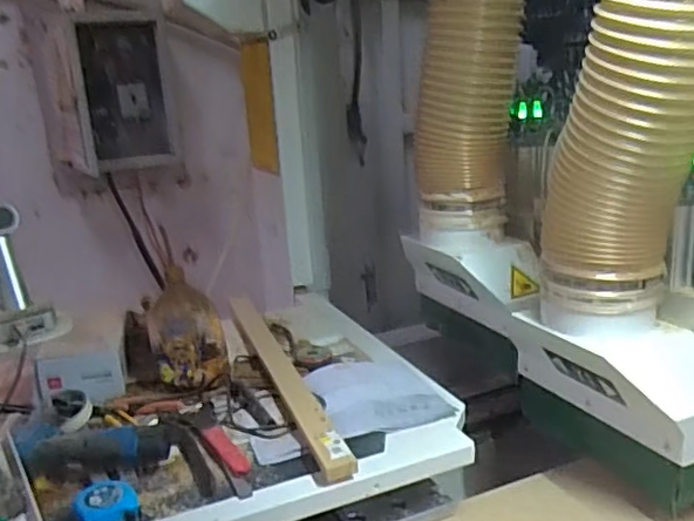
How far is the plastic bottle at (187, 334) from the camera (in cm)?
113.7
